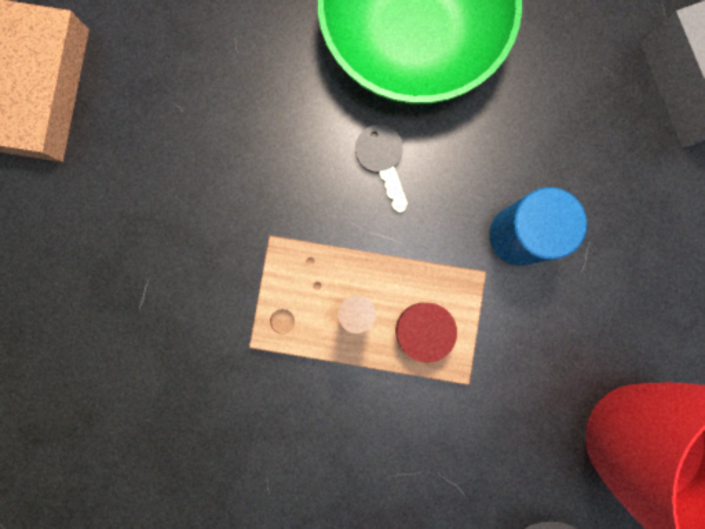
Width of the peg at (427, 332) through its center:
3.0 cm
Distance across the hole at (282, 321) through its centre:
1.3 cm
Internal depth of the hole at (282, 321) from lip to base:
0.6 cm
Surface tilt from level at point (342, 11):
47 deg
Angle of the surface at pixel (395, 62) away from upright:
90 deg
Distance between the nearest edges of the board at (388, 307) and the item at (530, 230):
1.2 cm
